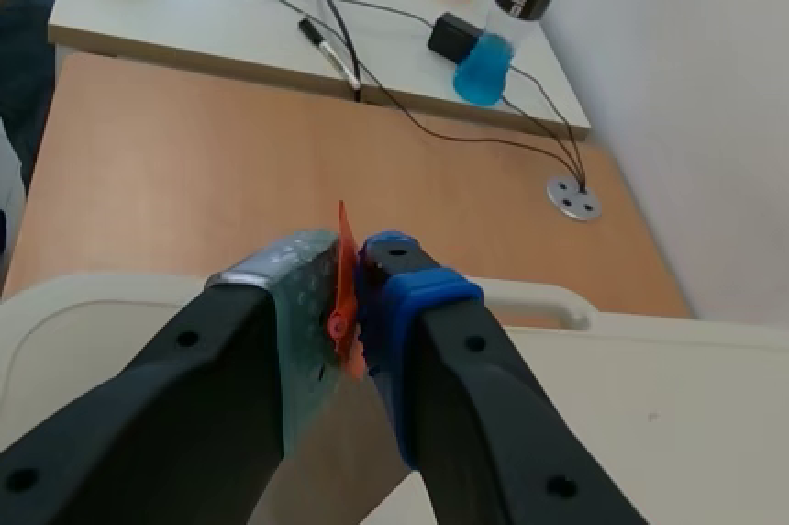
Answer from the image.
breadth of the blue liquid @ (x=481, y=76) = 5.9 cm
the blue liquid @ (x=481, y=76) length estimate = 9.1 cm
distance from camera to the blue liquid @ (x=481, y=76) = 92.6 cm
